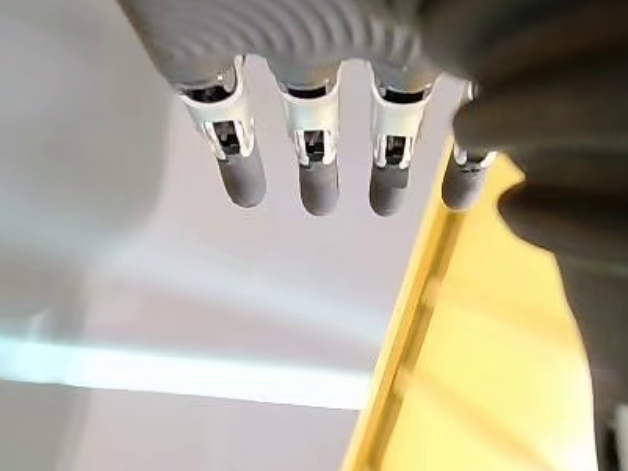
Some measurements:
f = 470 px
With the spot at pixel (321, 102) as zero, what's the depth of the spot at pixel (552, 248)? Approximately -77 mm
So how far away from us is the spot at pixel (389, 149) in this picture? Approximately 151 mm
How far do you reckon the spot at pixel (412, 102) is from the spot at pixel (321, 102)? Approximately 25 mm
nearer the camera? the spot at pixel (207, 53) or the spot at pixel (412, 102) The spot at pixel (207, 53)
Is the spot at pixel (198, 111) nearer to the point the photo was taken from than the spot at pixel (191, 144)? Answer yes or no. Yes
